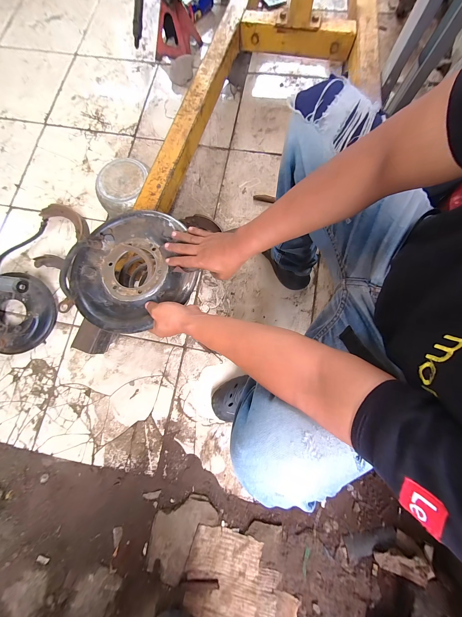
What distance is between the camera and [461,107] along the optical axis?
0.562 feet

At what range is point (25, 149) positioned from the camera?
85.3cm

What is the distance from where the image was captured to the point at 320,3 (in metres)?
0.966

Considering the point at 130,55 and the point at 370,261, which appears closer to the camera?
the point at 370,261

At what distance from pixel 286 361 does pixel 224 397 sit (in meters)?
0.434

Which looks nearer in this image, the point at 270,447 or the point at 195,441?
the point at 270,447

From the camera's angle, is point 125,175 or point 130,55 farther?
point 130,55

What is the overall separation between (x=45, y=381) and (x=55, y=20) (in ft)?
5.215

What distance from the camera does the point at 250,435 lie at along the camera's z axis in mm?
240

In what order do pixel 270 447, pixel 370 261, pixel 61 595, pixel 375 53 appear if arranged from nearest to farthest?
pixel 270 447 < pixel 370 261 < pixel 61 595 < pixel 375 53

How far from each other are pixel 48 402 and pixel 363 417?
889mm

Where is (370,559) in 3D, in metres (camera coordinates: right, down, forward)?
(0.366, 0.658, 0.555)

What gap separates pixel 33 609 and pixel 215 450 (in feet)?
1.994

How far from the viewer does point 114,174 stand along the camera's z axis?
68.7 centimetres

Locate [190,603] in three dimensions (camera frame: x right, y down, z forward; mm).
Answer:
(-109, 794, 570)

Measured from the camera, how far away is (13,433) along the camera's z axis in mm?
660

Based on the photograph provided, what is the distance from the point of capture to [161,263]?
0.441 meters

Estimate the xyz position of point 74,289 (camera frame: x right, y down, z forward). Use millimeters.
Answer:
(-323, -38, 435)

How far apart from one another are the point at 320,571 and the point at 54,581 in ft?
2.385

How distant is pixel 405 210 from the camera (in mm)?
339

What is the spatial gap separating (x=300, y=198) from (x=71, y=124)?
1149 mm

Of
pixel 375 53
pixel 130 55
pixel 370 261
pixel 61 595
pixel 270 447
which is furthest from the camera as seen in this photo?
pixel 130 55

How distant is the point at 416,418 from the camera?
0.533 feet
